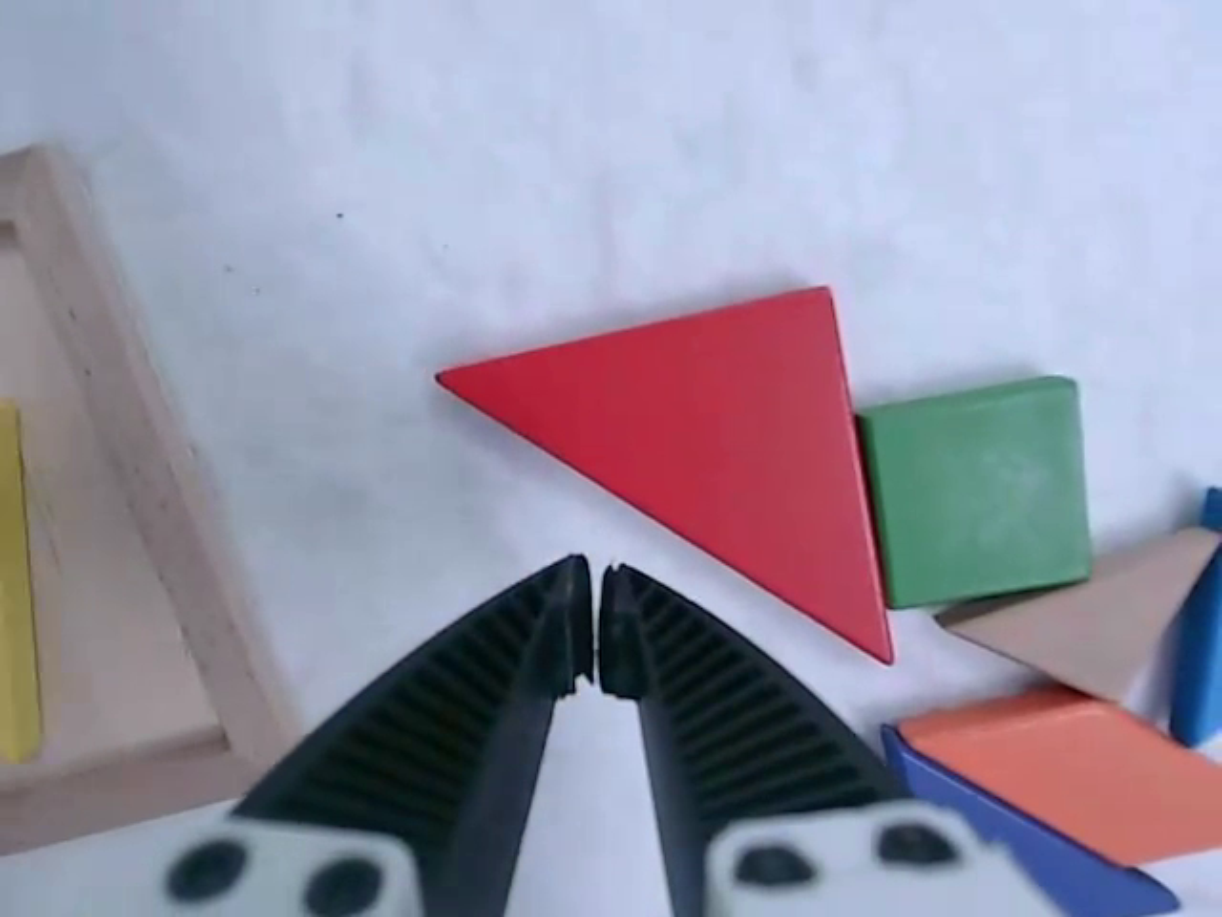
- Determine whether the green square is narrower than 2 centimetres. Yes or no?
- No.
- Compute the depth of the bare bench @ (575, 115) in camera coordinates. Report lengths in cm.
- Looks like 15.5 centimetres.
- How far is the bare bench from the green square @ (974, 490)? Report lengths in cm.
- approx 9.8 centimetres
